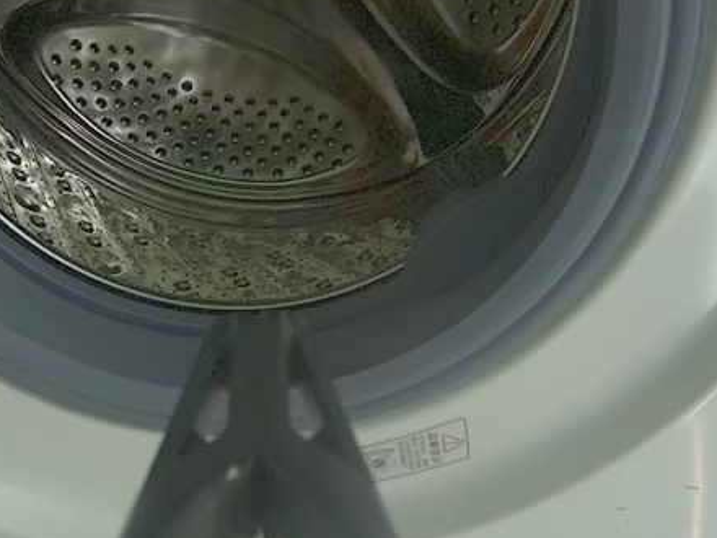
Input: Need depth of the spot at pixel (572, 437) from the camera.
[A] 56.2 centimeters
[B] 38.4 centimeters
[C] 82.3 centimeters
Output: B
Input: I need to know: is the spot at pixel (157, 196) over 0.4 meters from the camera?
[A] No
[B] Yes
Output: B
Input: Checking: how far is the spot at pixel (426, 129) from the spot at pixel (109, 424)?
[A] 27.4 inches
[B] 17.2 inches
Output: B
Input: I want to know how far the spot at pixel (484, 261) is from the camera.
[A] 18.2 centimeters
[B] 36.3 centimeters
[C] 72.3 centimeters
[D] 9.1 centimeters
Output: B
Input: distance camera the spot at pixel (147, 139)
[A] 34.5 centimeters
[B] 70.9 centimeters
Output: B
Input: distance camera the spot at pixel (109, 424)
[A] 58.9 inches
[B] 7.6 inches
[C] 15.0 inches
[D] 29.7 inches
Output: C
